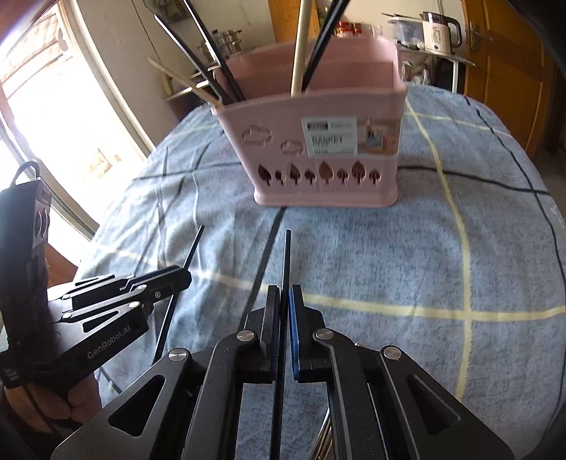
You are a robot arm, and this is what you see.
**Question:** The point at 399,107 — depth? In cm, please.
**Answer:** 10.9 cm.

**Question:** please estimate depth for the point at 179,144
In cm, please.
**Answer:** 39.0 cm.

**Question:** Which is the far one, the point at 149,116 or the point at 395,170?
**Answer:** The point at 149,116.

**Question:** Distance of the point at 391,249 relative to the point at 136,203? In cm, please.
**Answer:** 37.3 cm.

